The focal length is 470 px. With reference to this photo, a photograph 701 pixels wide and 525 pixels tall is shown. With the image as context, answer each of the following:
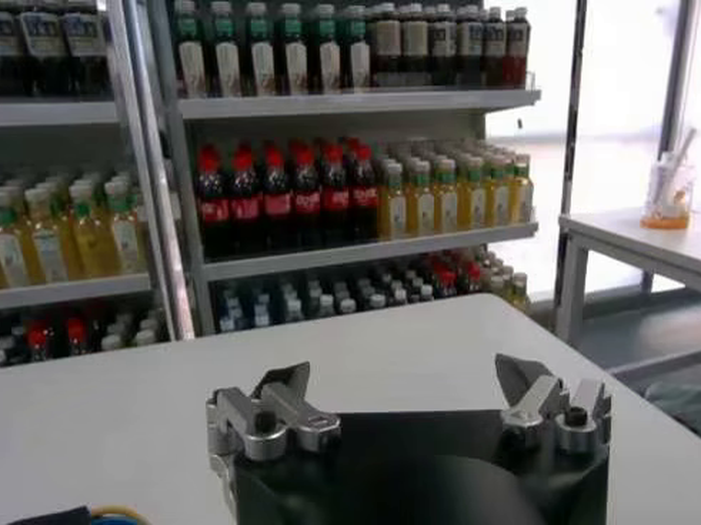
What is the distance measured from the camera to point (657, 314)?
224.1 cm

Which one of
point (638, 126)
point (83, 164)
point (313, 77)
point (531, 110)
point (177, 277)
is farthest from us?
point (638, 126)

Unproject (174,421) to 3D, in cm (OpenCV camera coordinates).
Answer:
(-16.4, 15.0, 45.5)

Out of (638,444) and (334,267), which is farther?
(334,267)

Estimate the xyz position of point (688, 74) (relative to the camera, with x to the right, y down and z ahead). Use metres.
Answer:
(1.579, -0.878, 2.060)

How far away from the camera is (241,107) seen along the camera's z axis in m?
1.055

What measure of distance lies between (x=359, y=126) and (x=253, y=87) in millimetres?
453

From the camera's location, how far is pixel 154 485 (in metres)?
0.378

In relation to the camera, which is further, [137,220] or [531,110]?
[531,110]

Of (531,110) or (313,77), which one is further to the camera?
(531,110)

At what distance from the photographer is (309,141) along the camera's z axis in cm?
142.0

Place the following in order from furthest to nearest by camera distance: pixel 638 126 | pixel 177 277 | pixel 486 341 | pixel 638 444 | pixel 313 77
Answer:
pixel 638 126, pixel 313 77, pixel 177 277, pixel 486 341, pixel 638 444

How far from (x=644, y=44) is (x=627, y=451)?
7.301 feet

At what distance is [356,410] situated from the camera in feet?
1.479

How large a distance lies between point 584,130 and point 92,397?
83.94 inches

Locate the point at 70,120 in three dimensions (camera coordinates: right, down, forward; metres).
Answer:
(-0.557, -0.284, 0.991)

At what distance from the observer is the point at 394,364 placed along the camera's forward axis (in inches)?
20.63

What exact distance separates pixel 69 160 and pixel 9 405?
1007 mm

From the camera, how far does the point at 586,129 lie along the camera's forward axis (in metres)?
2.018

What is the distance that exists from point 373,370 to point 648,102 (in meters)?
2.234

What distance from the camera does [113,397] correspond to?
498mm

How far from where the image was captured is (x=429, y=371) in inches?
19.97

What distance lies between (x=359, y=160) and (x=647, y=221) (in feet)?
2.279
